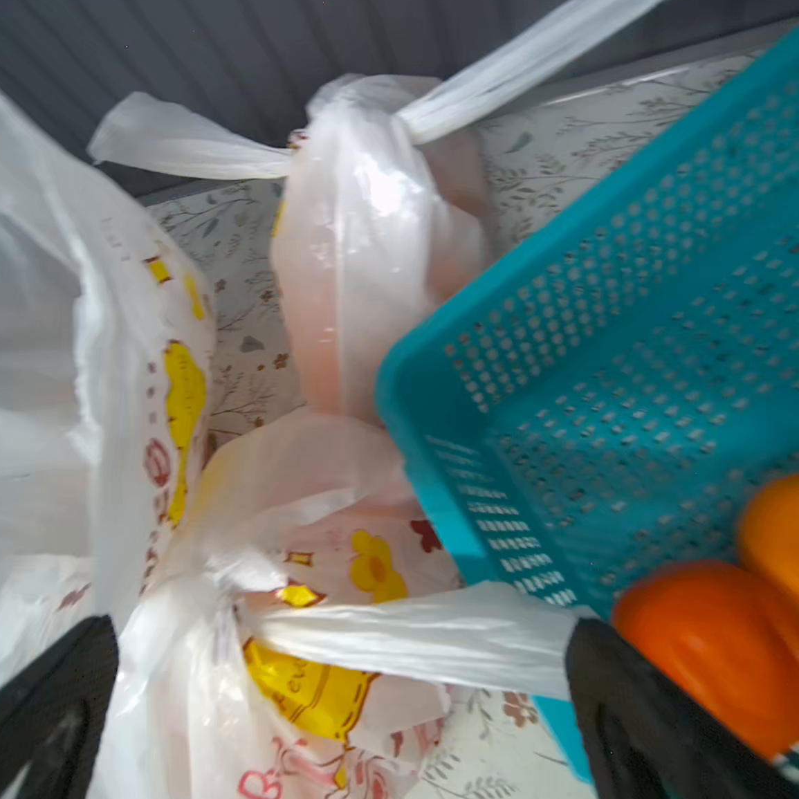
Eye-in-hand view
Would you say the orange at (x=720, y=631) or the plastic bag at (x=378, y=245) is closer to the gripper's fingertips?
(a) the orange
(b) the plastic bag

a

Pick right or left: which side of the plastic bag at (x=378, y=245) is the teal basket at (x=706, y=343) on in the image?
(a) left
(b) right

b

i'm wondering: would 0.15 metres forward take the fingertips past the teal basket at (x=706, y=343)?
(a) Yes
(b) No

b

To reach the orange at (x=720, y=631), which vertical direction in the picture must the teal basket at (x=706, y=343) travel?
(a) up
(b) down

b

